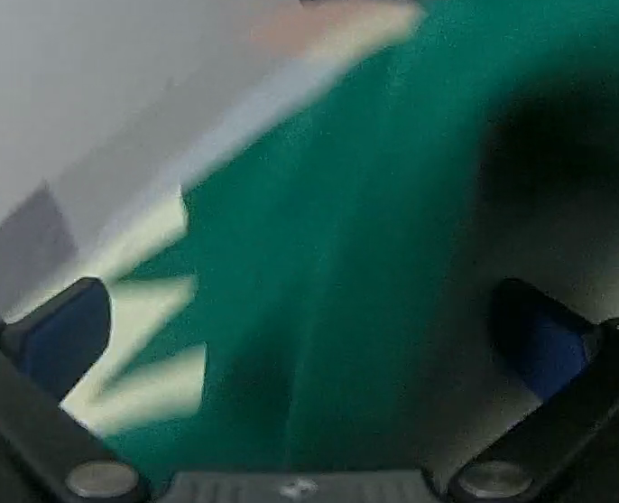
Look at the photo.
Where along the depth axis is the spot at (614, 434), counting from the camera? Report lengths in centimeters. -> roughly 7.3 centimeters
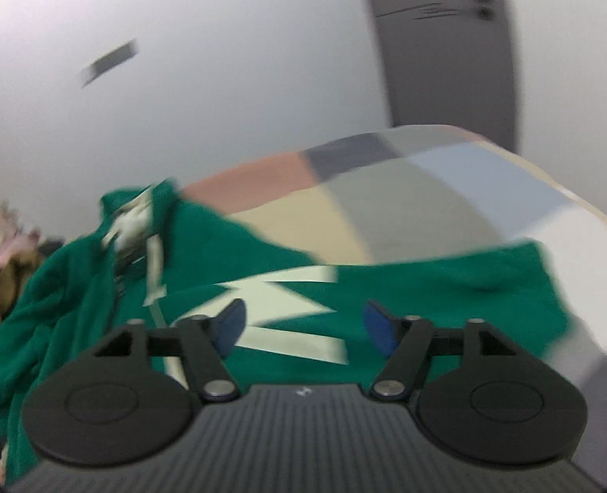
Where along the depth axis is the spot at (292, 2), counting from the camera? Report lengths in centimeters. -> roughly 112.0 centimeters
